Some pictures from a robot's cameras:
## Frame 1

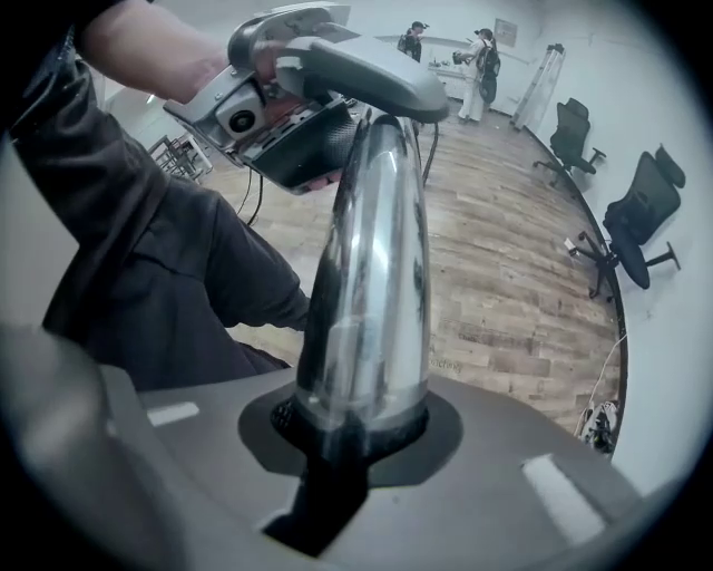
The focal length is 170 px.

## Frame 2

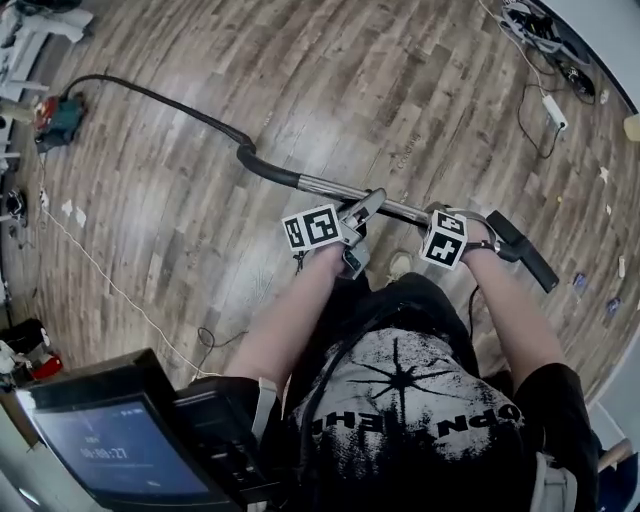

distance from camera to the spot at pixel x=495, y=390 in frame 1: 0.58m
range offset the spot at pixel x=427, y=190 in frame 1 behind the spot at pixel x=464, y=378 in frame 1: 0.51m
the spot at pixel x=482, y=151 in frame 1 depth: 1.35m
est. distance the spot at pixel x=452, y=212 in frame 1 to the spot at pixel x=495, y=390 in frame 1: 1.08m
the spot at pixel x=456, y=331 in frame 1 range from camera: 0.73m
